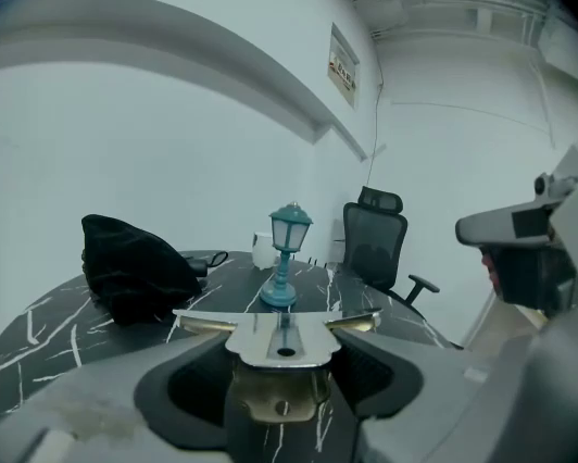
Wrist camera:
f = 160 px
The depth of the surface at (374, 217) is 110.4 centimeters.
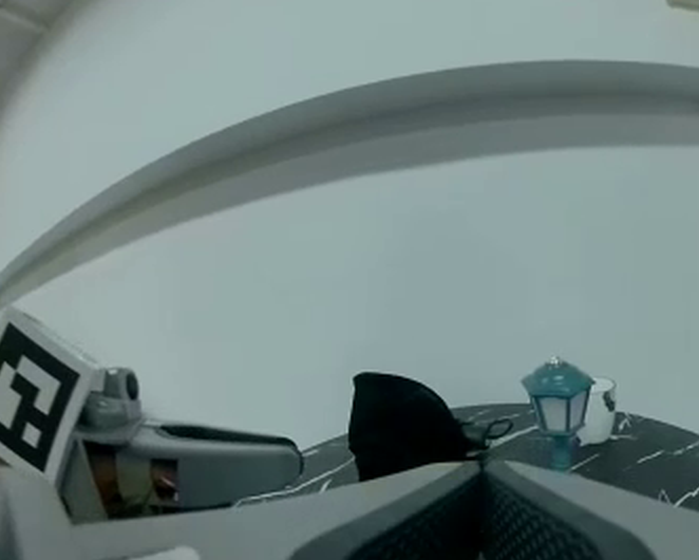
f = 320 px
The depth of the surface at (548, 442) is 39.1 centimeters.
